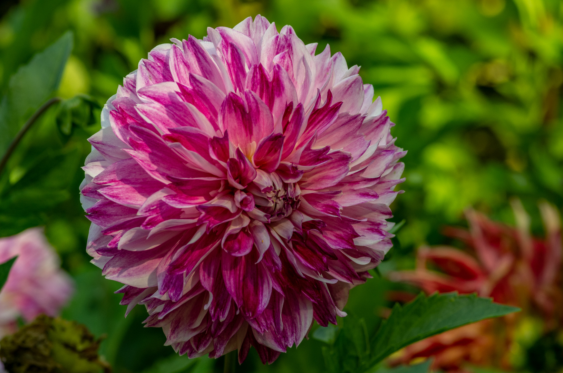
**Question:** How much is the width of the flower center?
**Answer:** ~21mm

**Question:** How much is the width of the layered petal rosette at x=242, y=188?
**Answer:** ~138mm

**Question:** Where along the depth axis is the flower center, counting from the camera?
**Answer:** ~294mm

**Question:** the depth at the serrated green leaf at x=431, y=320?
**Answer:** ~331mm

